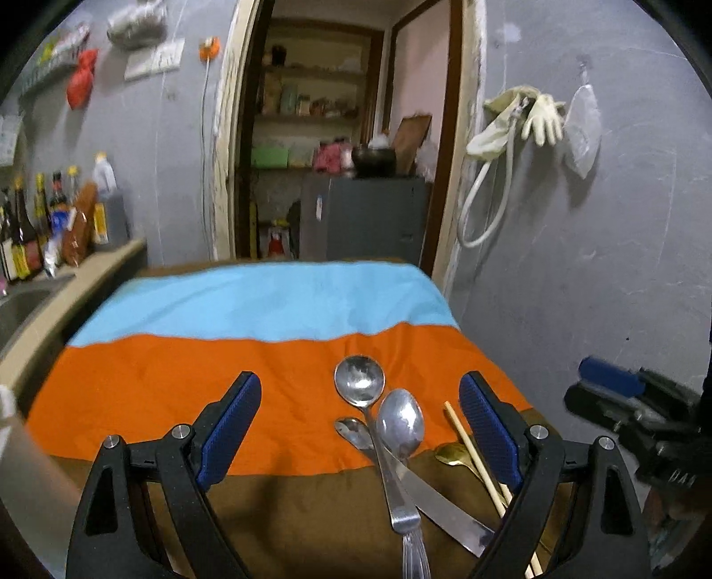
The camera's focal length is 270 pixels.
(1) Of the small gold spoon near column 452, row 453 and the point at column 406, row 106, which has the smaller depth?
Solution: small gold spoon near column 452, row 453
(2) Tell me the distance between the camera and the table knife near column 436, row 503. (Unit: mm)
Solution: 130
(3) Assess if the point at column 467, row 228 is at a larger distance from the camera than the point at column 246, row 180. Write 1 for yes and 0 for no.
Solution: 0
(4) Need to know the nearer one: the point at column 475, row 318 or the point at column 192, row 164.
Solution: point at column 192, row 164
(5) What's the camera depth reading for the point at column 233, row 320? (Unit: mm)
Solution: 281
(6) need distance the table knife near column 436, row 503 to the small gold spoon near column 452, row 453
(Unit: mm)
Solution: 47
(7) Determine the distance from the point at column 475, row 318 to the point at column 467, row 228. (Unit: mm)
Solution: 330
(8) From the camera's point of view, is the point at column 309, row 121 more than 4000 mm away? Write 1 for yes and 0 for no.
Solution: 0
